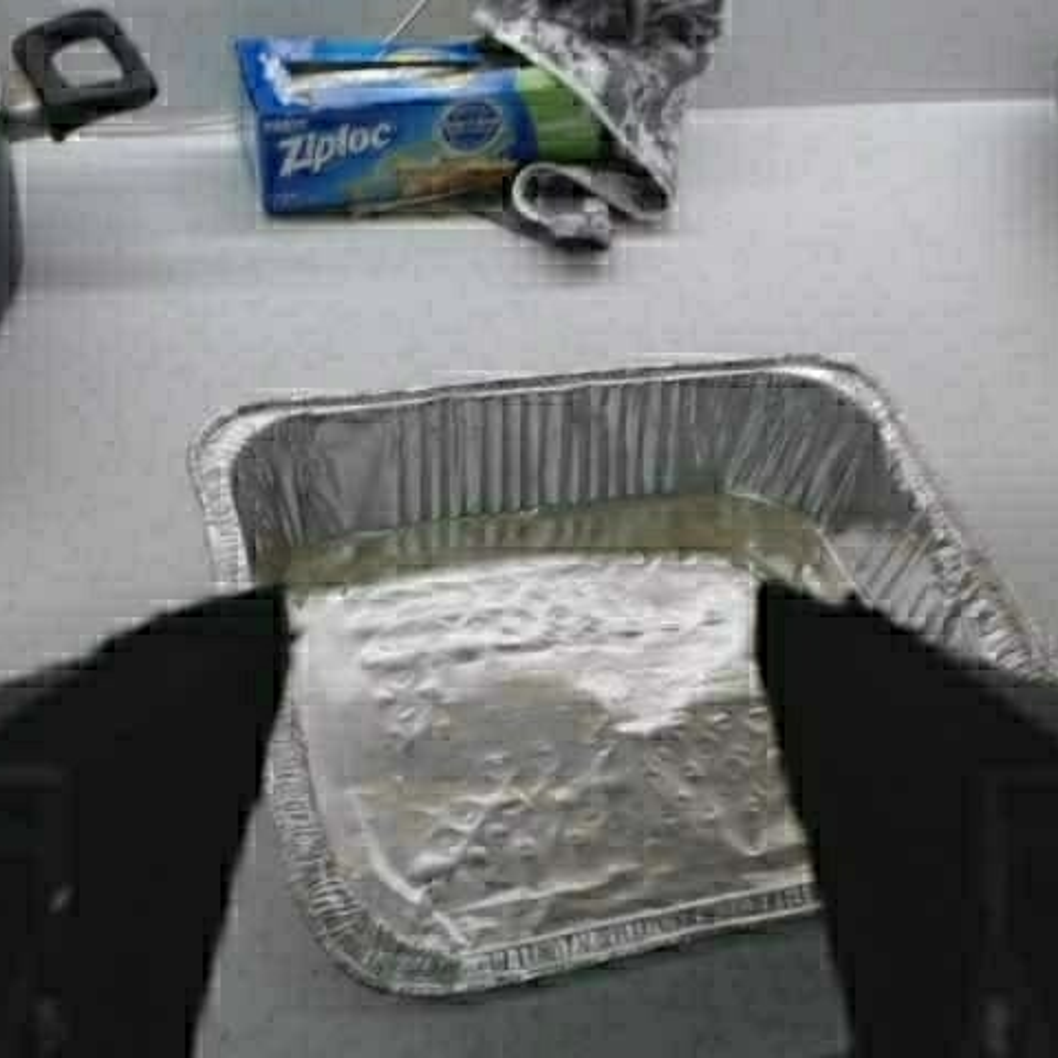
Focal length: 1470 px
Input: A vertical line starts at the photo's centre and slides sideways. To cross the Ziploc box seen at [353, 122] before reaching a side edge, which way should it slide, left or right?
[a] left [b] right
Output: a
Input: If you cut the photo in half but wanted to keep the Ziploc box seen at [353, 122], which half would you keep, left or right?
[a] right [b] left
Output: b
